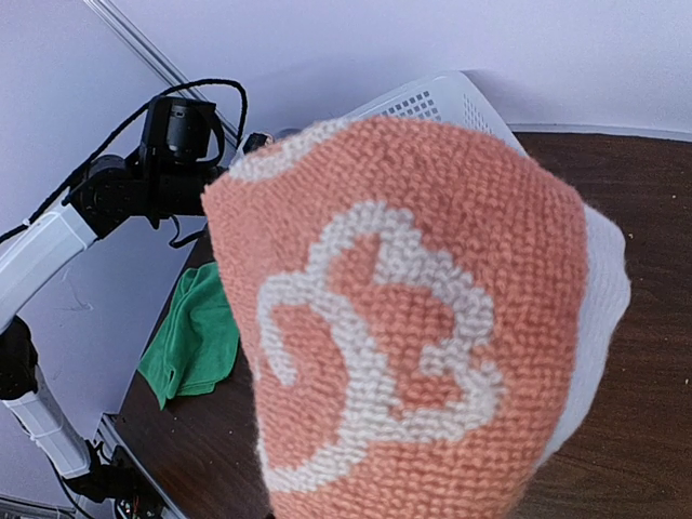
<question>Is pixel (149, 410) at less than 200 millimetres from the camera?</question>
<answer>No</answer>
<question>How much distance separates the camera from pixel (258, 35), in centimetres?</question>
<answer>53.5 centimetres</answer>
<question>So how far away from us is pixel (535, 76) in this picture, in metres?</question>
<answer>0.408 metres</answer>
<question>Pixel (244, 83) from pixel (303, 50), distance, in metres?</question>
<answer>0.191 metres</answer>
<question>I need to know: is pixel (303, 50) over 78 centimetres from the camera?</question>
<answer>No</answer>
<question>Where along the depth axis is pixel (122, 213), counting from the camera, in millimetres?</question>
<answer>301 millimetres</answer>
